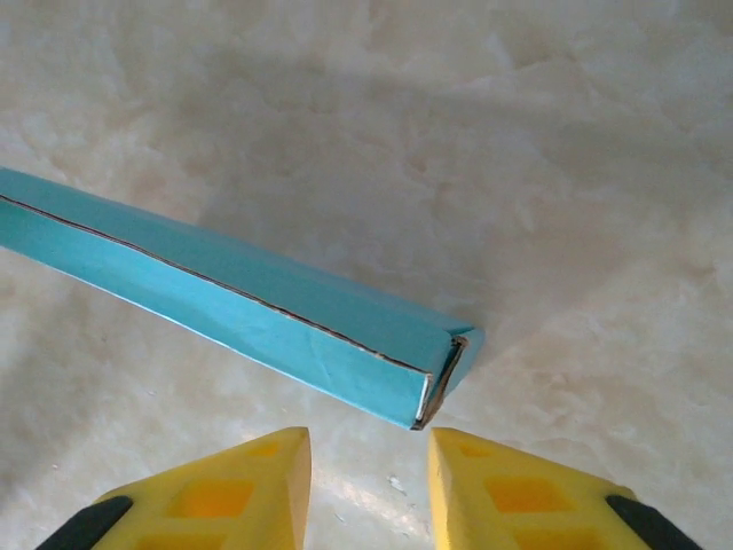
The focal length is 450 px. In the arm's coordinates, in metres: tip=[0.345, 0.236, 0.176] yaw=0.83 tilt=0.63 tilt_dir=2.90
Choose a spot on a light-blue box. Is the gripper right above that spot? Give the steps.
Light-blue box: at (385, 354)
Going straight down, the gripper lands at: (407, 418)
Offset right in the picture ≈ -0.005 m
Offset up in the picture ≈ 0.017 m
Picture right, in the arm's axes = (cos(yaw), sin(yaw)) = (cos(0.83), sin(0.83)) = (0.675, 0.738)
Picture up, in the arm's axes = (-sin(yaw), cos(yaw)) = (-0.738, 0.675)
Move = offset right × picture right + offset up × picture up = -0.005 × (0.675, 0.738) + 0.017 × (-0.738, 0.675) = (-0.016, 0.008) m
Goal = tip + move = (0.345, 0.236) + (-0.016, 0.008) = (0.329, 0.244) m
Length of the move = √((-0.016)² + 0.008²) = 0.018 m
Lined up (within 0.02 m)? 0.018 < 0.02, so yes
